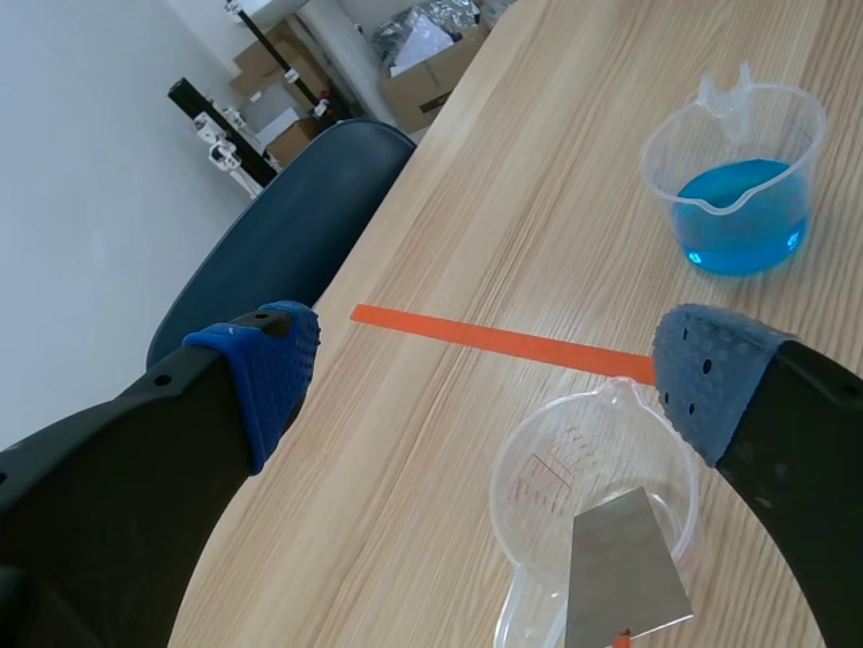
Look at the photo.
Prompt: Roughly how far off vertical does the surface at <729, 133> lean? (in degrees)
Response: 0 deg

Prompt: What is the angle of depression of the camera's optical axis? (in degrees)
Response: 42 deg

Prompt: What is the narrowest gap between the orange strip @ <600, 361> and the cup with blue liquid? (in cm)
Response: 6.5 centimetres

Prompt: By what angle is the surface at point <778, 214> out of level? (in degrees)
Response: 86 deg

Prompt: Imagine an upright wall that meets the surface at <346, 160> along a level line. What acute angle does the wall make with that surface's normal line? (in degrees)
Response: 54 deg

